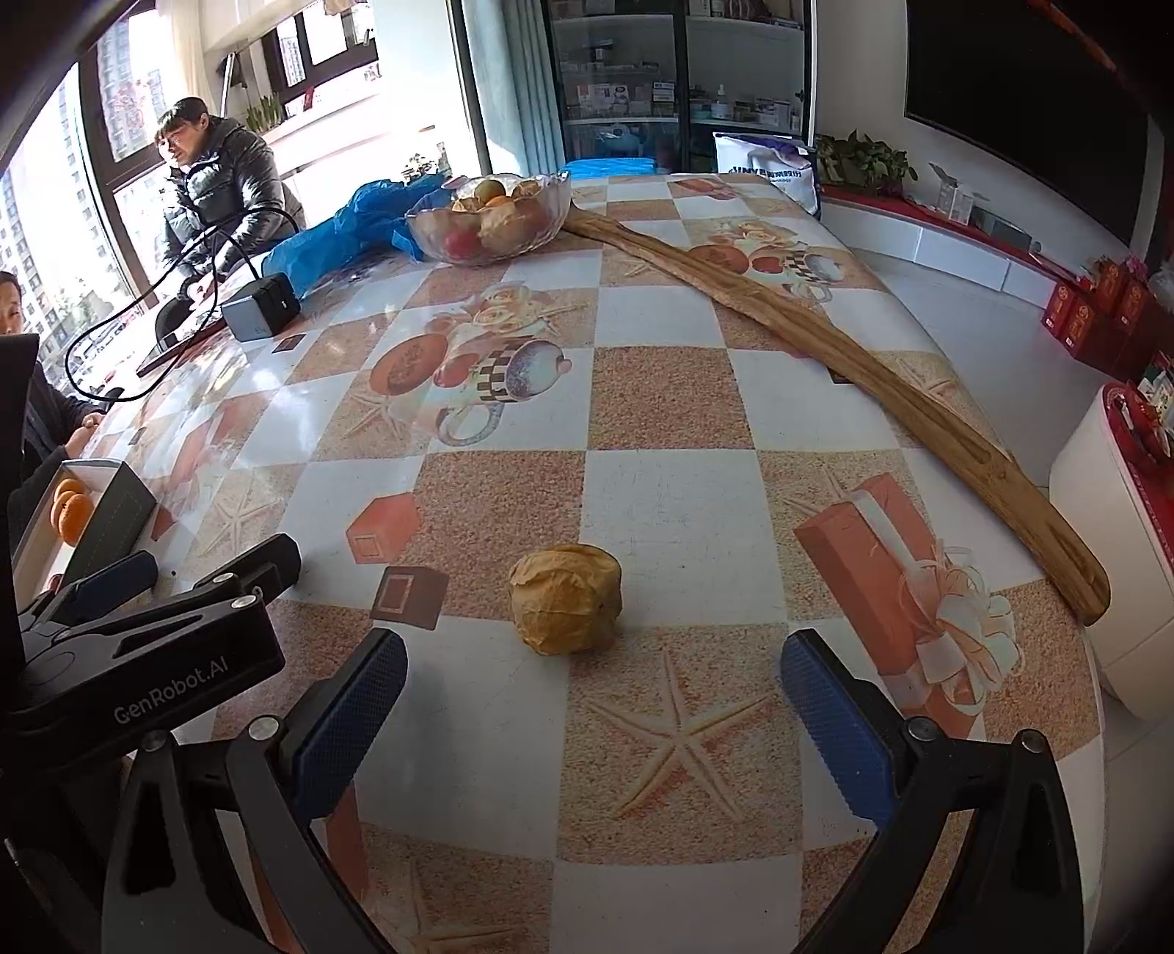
Suppose the long wooden slat and the paper-wrapped yellow fruit at pixel column 566, row 600 traded spots. Would the long wooden slat then be farther from the camera than the paper-wrapped yellow fruit at pixel column 566, row 600?
No
If the arm slides the paper-wrapped yellow fruit at pixel column 566, row 600 to the right in the image, does that move it toward or away from the long wooden slat?
Toward
With zero at the image's left edge, would a horizontal ruler reading at the paper-wrapped yellow fruit at pixel column 566, row 600 exceed one at the long wooden slat?
No
